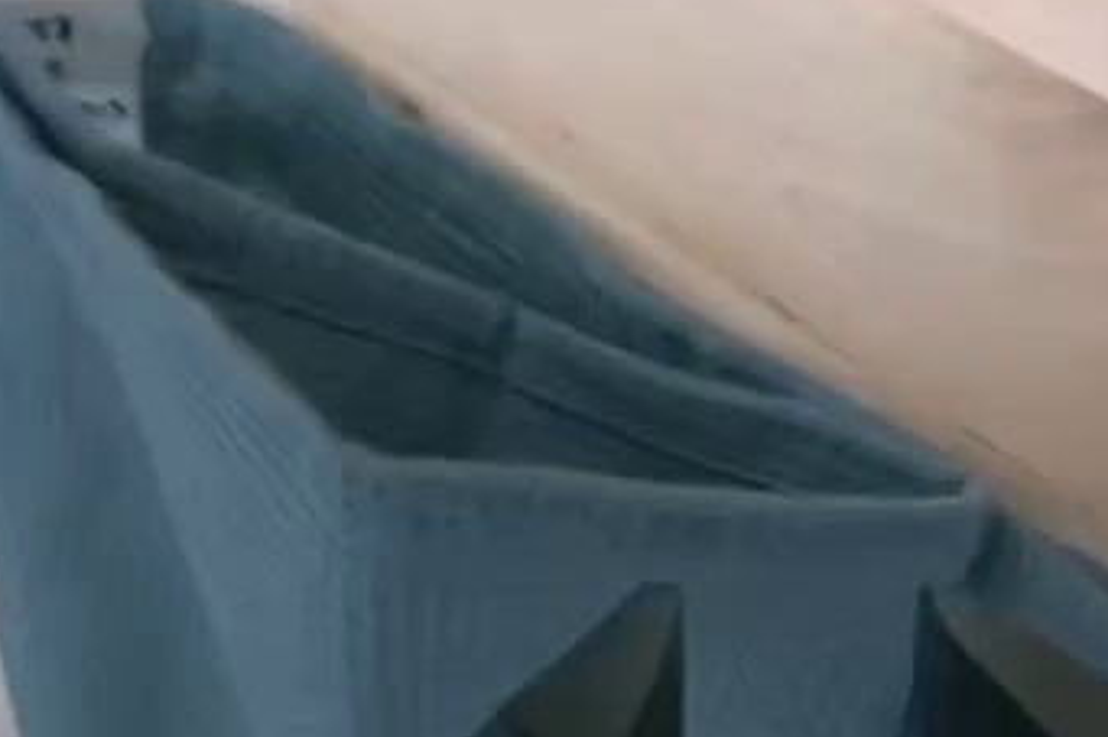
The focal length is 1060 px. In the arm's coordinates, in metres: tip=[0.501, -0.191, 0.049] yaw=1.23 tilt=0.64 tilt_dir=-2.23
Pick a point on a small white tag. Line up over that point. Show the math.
Small white tag: pixel (69, 34)
Where the gripper would land: (955, 543)
Gap right in the picture ≈ -0.173 m
Gap up in the picture ≈ 0.081 m
Picture right, in the arm's axes = (cos(yaw), sin(yaw)) = (cos(1.23), sin(1.23)) = (0.334, 0.942)
Picture up, in the arm's axes = (-sin(yaw), cos(yaw)) = (-0.942, 0.334)
Move = gap right * picture right + gap up * picture up = -0.173 * (0.334, 0.942) + 0.081 * (-0.942, 0.334) = (-0.134, -0.136) m
Goal = tip + move = (0.501, -0.191) + (-0.134, -0.136) = (0.367, -0.327) m
Length of the move = sqrt((-0.134)^2 + (-0.136)^2) = 0.191 m
Lined up to begin with (within 0.02 m)? 0.191 >= 0.02, so no
